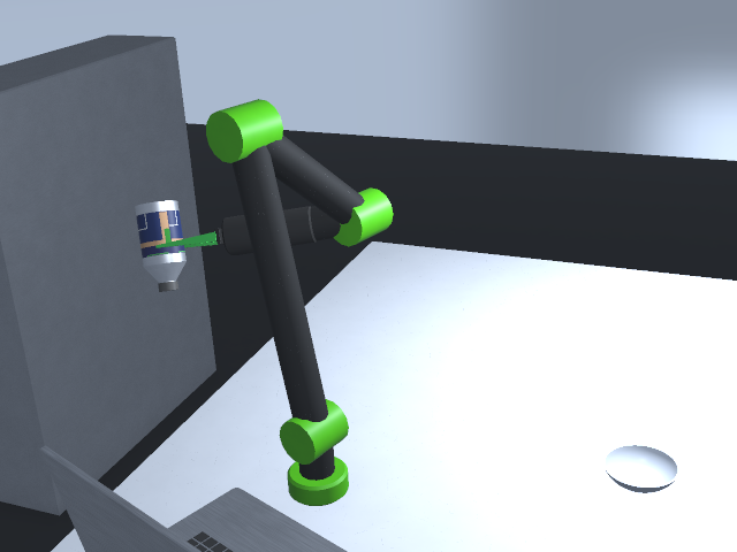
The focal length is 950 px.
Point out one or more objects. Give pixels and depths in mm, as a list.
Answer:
- bottle (158, 232): 1436 mm
- bowl (640, 468): 1435 mm

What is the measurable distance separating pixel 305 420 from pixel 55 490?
1414 millimetres

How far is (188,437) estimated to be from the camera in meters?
1.580

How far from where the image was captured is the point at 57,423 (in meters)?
2.489

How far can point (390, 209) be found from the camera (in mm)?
1434

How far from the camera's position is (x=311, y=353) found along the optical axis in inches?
52.87

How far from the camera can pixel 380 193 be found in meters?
1.433

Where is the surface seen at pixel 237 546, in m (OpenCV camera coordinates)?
(-0.178, 0.370, 1.303)

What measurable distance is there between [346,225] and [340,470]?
0.364 metres

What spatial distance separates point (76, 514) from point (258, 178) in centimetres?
48.3

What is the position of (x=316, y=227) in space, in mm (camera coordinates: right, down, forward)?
(-78, -73, 1414)

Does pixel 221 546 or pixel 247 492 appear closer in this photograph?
pixel 221 546

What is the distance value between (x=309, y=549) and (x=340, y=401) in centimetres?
40.1

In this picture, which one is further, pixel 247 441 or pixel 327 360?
pixel 327 360

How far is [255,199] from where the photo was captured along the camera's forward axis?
1.266 m

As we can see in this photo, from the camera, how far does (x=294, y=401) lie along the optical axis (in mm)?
1356

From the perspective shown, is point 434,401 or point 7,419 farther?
point 7,419

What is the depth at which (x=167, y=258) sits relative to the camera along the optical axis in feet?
4.717
